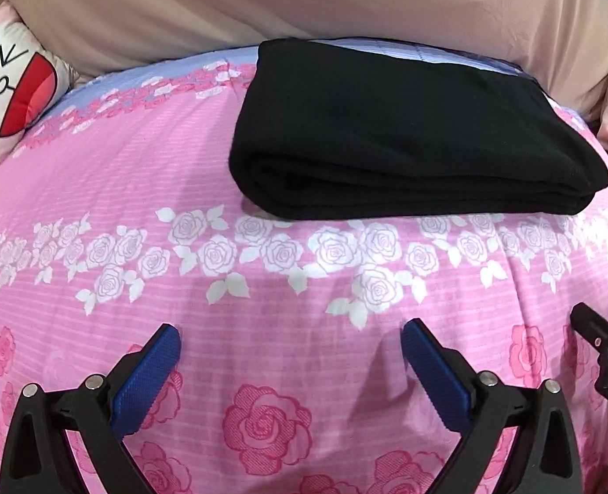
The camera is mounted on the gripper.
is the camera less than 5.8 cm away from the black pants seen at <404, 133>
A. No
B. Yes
A. No
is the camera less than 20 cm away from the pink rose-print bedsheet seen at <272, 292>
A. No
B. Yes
B. Yes
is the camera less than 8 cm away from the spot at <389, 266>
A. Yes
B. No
B. No
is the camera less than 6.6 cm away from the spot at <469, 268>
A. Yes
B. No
B. No
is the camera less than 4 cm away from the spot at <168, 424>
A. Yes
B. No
B. No
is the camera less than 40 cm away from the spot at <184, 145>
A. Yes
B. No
A. Yes
